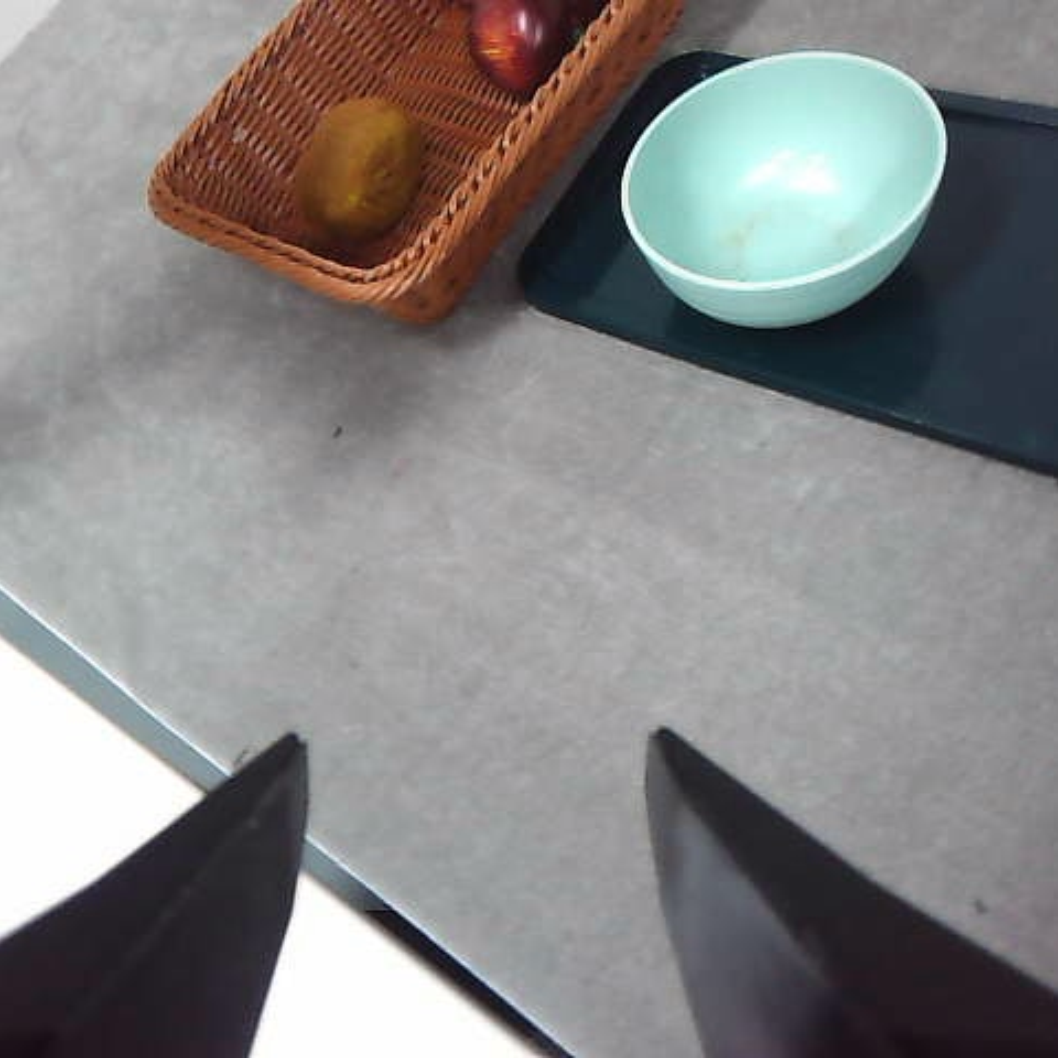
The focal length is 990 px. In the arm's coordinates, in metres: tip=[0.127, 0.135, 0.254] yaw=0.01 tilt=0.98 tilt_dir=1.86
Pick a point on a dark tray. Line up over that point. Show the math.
Dark tray: at (1050, 331)
Going straight down, the gripper lands at: (753, 991)
Error right in the image ≈ 0.140 m
Error up in the image ≈ 0.221 m
Image right, in the arm's axes = (cos(yaw), sin(yaw)) = (cos(0.01), sin(0.01)) = (1.000, 0.010)
Image up, in the arm's axes = (-sin(yaw), cos(yaw)) = (-0.010, 1.000)
Move = error right × image right + error up × image up = 0.140 × (1.000, 0.010) + 0.221 × (-0.010, 1.000) = (0.138, 0.222) m
New position = tip + move = (0.127, 0.135) + (0.138, 0.222) = (0.265, 0.357) m
Distance to move = √(0.138² + 0.222²) = 0.261 m
Lined up before moving (within 0.02 m)? 0.261 ≥ 0.02, so no
